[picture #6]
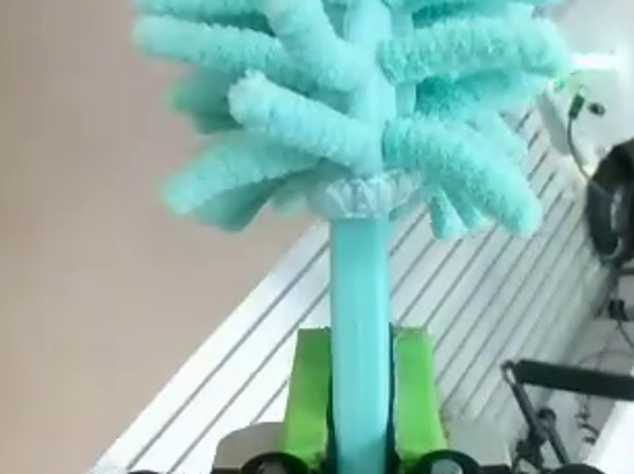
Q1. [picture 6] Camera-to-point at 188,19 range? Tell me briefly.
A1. About 10.6cm.

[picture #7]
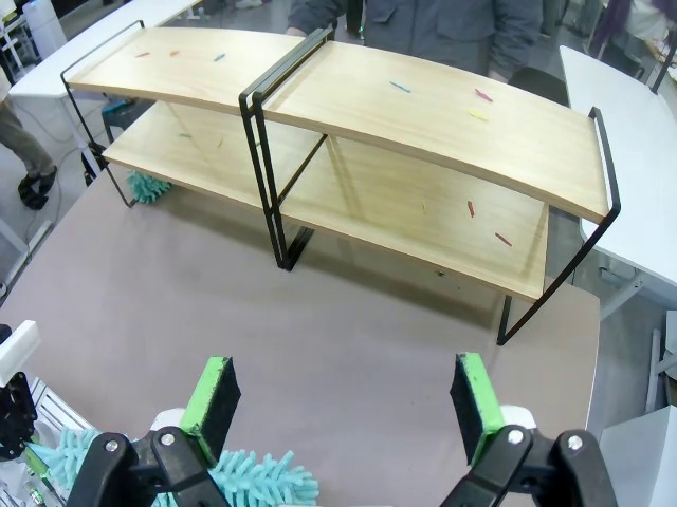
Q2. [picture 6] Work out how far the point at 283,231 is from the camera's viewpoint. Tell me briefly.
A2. 42.4cm.

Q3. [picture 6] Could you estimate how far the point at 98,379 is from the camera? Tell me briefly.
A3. It's 35.3cm away.

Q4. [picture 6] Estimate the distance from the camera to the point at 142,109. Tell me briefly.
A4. Estimated at 35.9cm.

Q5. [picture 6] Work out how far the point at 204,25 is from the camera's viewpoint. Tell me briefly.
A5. Around 10.5cm.

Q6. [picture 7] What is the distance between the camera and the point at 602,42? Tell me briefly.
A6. 209.4cm, roughly.

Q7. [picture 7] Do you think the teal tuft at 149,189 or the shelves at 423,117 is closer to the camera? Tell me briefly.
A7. I'd say the shelves.

